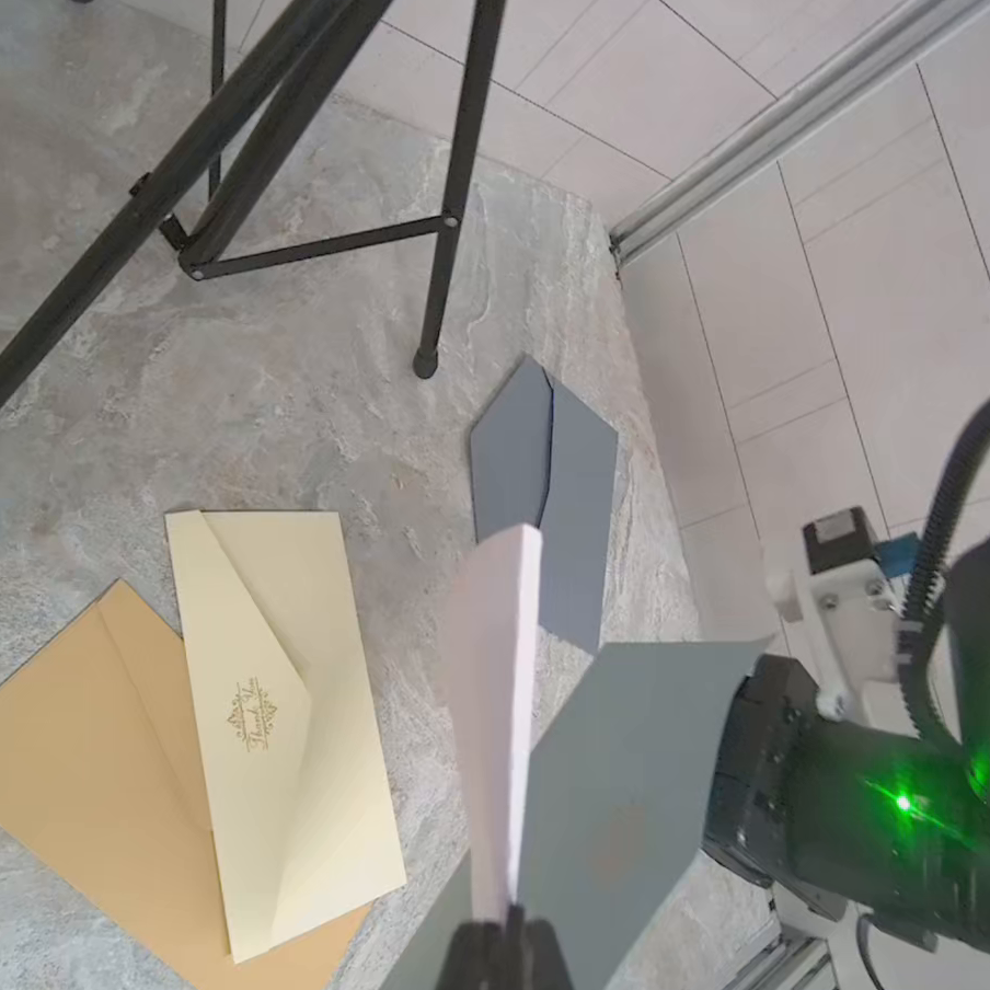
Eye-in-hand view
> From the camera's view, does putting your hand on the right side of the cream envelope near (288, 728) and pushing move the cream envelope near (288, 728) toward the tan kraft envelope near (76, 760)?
yes
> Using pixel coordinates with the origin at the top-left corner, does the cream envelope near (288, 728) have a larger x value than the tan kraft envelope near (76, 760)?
yes
